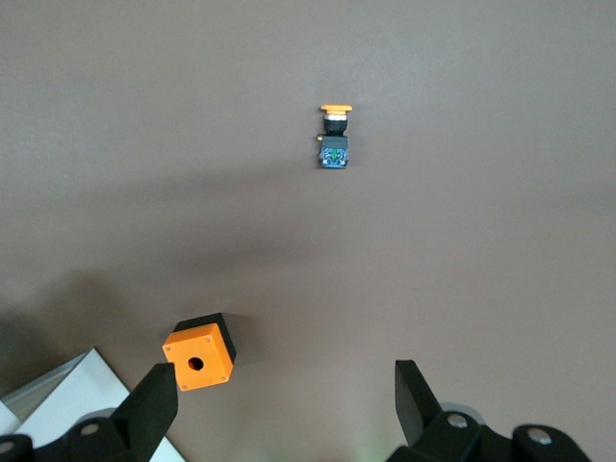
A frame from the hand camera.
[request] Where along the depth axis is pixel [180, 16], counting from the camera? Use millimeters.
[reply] Depth: 446 mm.
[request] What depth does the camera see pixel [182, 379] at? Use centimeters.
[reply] 51.9 cm from the camera.
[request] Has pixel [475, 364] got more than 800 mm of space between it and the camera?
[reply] nope
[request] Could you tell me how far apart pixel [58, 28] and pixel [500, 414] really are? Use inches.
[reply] Around 33.4 in.
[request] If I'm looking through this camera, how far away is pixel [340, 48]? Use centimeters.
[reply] I'd estimate 45.6 cm.
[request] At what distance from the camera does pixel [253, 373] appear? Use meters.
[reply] Approximately 0.589 m.
